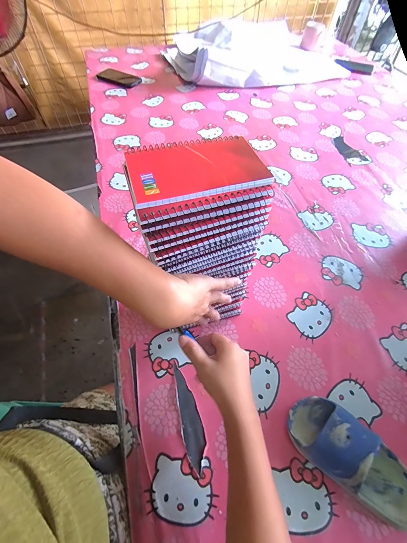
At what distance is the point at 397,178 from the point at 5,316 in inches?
69.53

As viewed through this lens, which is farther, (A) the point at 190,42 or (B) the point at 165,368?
(A) the point at 190,42

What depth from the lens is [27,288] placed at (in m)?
1.415

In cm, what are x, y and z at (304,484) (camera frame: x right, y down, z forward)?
(13.5, 28.5, 34.8)

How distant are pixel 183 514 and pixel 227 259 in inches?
12.72

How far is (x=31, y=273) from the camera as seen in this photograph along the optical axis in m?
1.416

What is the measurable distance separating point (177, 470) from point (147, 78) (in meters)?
1.264

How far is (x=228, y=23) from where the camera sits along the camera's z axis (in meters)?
1.191

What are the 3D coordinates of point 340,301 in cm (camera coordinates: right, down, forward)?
(26.3, 5.8, 50.0)

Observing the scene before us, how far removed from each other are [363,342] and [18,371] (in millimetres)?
1465

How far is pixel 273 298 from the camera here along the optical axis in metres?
0.501

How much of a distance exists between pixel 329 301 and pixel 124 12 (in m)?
1.485

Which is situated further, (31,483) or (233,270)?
(233,270)

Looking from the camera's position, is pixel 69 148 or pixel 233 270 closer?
pixel 233 270

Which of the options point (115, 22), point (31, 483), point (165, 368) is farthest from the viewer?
point (115, 22)

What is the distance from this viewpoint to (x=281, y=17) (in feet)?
4.427

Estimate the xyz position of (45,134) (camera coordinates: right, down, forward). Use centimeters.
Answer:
(-85.1, -73.4, 140.3)

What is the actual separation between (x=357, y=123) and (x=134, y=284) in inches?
39.22

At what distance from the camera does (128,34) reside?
1.166 meters

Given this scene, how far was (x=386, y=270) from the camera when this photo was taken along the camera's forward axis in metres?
0.545

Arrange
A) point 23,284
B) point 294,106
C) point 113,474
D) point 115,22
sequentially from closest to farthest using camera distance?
point 113,474 → point 294,106 → point 115,22 → point 23,284

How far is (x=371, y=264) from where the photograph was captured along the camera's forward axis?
0.552 metres

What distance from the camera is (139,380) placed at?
16.19 inches
